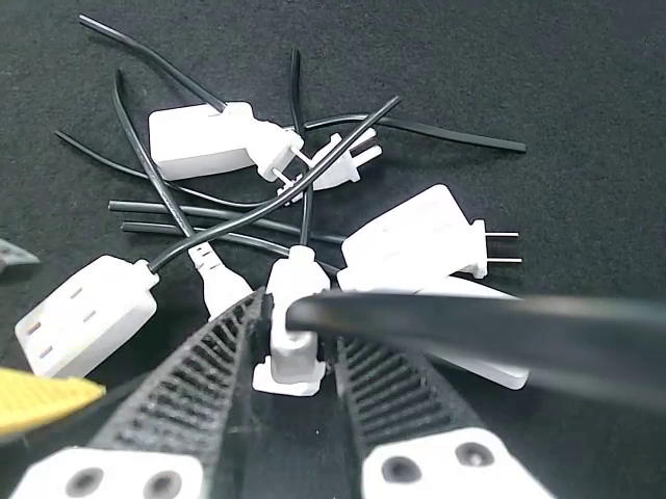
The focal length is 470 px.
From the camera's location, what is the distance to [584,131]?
234 mm

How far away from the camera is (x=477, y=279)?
20.3 centimetres

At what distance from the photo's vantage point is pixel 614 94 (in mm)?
243

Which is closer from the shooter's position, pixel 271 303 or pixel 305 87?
pixel 271 303

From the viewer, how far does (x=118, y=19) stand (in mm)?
281

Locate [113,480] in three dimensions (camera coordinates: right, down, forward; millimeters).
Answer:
(-32, 36, 71)

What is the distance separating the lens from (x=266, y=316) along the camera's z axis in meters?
0.123

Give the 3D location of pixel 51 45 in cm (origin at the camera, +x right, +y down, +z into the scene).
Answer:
(-16.0, -11.4, 27.4)

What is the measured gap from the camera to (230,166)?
0.228 m

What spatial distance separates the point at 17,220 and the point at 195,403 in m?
0.188

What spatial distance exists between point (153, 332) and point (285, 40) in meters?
0.175

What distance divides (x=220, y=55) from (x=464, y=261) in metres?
0.178

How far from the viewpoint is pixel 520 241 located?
211mm

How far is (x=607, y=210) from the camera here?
216 millimetres

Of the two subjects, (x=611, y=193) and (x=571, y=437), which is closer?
(x=571, y=437)

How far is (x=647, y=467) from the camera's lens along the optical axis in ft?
0.562

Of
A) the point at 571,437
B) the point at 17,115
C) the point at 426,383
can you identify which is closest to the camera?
the point at 426,383

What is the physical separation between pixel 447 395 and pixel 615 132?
8.03 inches

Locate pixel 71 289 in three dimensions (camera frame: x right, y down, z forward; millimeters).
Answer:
(-98, 18, 182)

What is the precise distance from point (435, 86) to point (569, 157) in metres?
0.076

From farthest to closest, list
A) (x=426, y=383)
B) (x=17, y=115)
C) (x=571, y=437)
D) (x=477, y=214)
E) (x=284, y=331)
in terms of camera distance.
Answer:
(x=17, y=115), (x=477, y=214), (x=571, y=437), (x=284, y=331), (x=426, y=383)

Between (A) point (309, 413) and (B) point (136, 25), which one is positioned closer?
(A) point (309, 413)

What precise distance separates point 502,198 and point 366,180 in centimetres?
6.3
